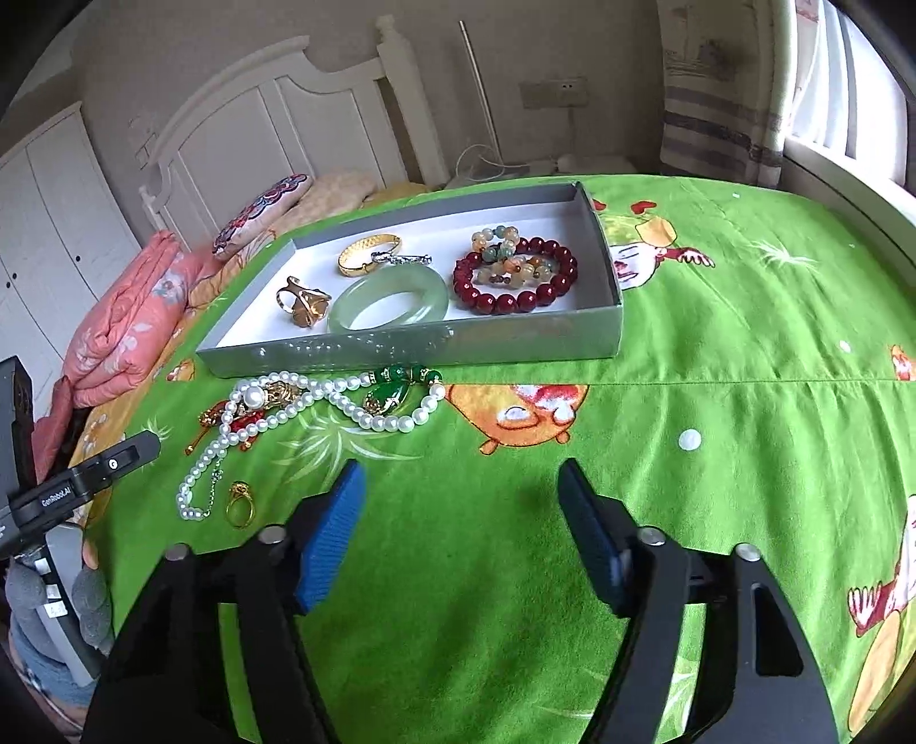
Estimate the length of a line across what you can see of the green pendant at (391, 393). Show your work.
Real span ≈ 2.5 cm
Edges: (365, 411), (407, 383)
Span in the image = √((407 - 365)² + (411 - 383)²) = 50 px
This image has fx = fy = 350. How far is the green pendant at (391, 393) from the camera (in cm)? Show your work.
Distance = focal length · real span / span in the image = 350 · 2.5 / 50 = 17.5 cm
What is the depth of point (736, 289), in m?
0.165
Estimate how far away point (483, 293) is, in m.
0.196
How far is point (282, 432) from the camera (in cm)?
18.0
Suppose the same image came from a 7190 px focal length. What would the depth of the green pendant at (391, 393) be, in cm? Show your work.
Distance = focal length · real span / span in the image = 7190 · 2.5 / 50 = 359.5 cm
